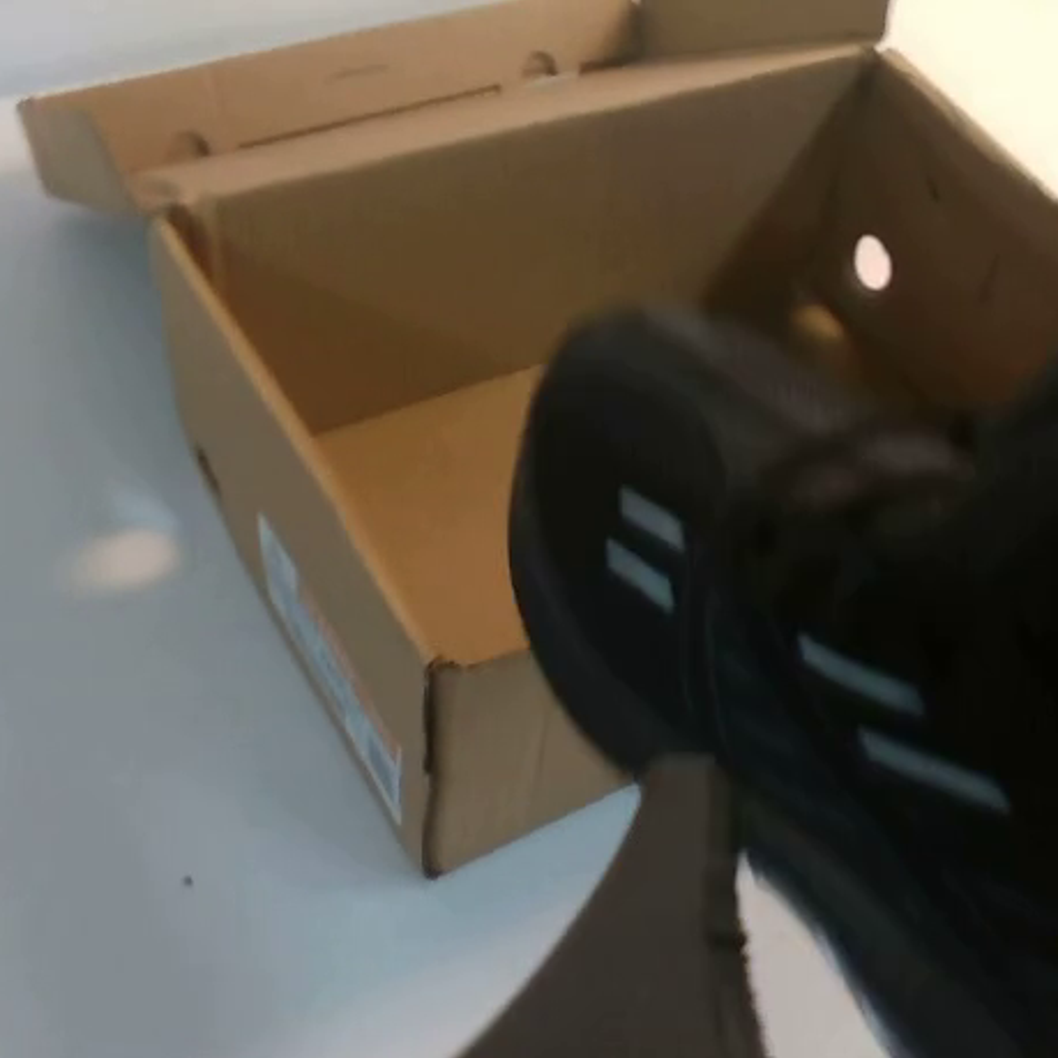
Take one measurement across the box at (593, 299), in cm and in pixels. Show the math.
True size ≈ 33.0 cm
Edges: (216, 499), (952, 111)
Size in the image = √((952 - 216)² + (499 - 111)²) = 832 px
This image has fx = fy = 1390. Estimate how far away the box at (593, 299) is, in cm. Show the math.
Depth = focal length · true size / size in the image = 1390 · 33.0 / 832 = 55.1 cm
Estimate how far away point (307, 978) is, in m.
0.450
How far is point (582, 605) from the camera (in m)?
0.296
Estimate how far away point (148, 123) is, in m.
0.649
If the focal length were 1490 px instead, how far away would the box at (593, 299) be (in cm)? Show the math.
Depth = focal length · true size / size in the image = 1490 · 33.0 / 832 = 59.1 cm
